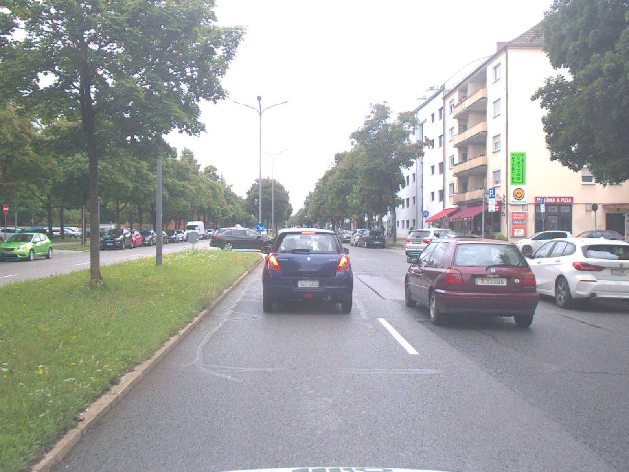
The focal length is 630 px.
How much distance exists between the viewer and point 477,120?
2320 inches

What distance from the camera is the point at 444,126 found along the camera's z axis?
68.3 m

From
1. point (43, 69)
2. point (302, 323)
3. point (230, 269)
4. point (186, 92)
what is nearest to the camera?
point (302, 323)

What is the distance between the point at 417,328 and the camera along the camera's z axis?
9.98 metres

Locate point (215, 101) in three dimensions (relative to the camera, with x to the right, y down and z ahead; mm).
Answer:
(-2157, -2784, 13789)

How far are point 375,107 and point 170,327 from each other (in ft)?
162

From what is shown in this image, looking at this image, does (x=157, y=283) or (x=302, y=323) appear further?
(x=157, y=283)

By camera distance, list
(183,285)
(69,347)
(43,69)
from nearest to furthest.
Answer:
(69,347) → (43,69) → (183,285)

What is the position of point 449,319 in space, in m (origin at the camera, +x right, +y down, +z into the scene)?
(2.09, 1.24, 9.87)

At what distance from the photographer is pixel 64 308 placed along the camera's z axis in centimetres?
1014

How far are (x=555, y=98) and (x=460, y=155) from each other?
116 ft

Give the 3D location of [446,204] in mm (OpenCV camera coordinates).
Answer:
(14123, -3209, 67872)

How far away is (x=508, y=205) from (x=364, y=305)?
3916 cm

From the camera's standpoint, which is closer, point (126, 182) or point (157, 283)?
point (157, 283)

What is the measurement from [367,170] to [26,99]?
41745mm

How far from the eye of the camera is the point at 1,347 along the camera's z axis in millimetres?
6762

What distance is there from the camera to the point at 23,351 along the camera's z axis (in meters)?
6.41

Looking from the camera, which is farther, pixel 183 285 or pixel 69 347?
pixel 183 285

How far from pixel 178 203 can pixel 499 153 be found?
131 ft

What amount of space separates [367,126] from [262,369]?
162 feet

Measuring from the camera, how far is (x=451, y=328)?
982cm

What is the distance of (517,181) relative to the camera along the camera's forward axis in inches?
1938

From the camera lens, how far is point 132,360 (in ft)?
21.1
